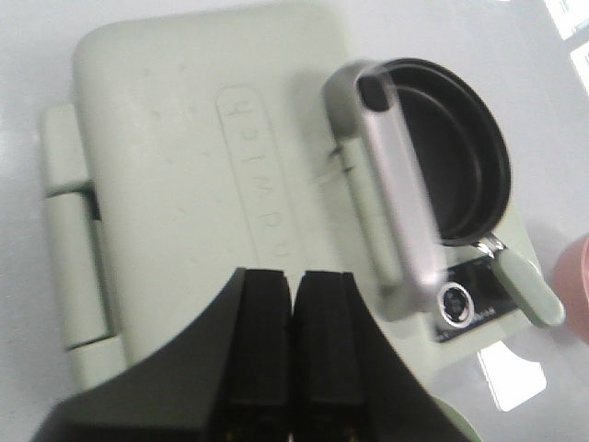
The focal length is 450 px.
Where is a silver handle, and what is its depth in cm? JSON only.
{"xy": [363, 103], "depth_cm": 24.0}
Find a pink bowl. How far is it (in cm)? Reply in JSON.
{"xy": [571, 271], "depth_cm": 44.3}
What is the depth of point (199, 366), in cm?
7.5
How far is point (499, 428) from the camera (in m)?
0.405
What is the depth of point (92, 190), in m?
0.243
